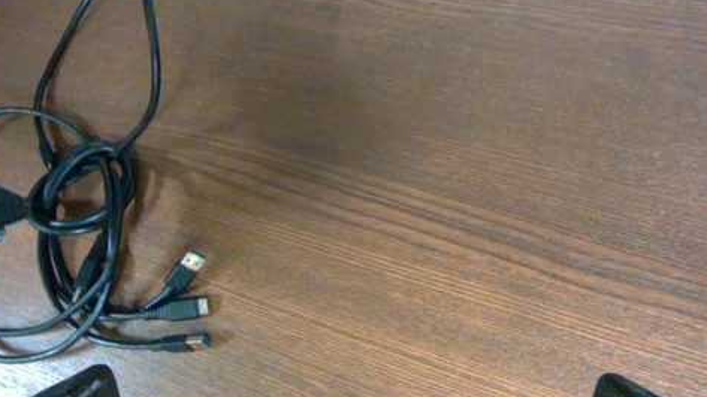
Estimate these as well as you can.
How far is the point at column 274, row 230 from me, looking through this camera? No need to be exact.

13 in

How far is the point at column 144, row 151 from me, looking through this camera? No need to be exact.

15 in

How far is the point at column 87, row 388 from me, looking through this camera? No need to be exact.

3 in

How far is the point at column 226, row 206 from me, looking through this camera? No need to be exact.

14 in

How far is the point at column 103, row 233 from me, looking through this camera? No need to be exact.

14 in

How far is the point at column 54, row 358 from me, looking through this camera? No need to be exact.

14 in

